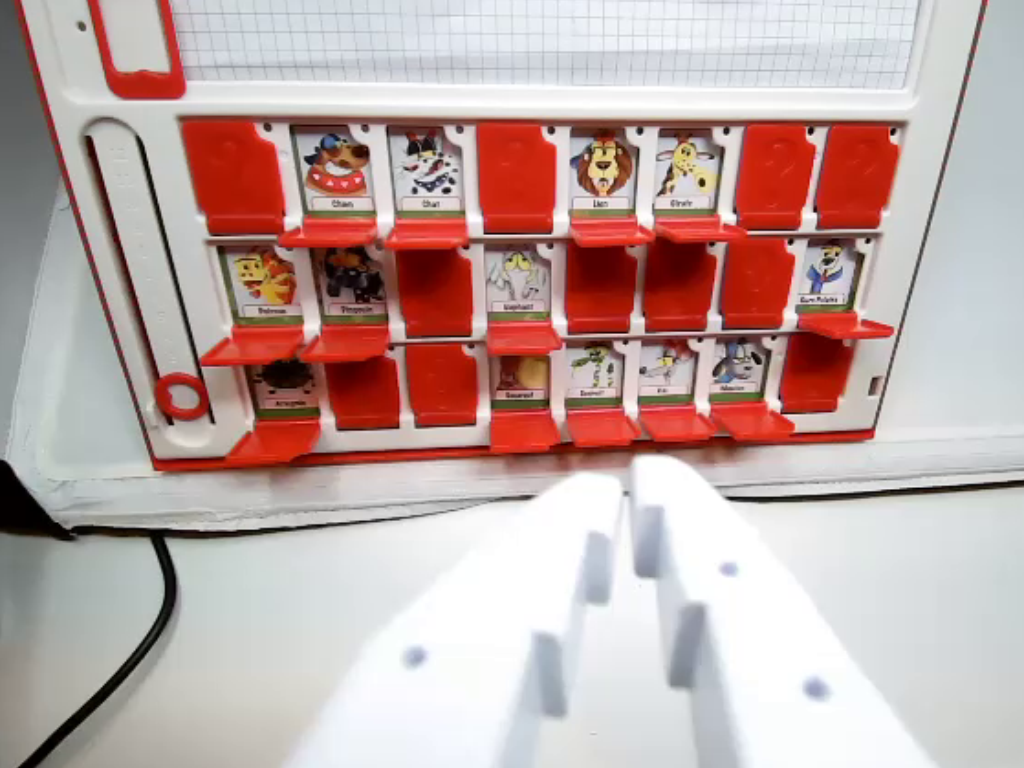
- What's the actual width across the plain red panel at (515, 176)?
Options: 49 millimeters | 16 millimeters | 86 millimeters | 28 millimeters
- 28 millimeters
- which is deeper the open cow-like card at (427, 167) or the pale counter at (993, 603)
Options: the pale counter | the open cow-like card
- the pale counter
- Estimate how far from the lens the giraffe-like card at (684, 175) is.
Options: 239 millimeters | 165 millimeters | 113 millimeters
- 239 millimeters
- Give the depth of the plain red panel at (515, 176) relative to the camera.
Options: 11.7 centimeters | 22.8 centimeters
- 22.8 centimeters
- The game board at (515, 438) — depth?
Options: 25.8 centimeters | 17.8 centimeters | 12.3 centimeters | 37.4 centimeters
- 25.8 centimeters
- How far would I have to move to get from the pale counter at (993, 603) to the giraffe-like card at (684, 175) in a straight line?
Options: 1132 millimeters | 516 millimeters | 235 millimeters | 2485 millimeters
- 235 millimeters
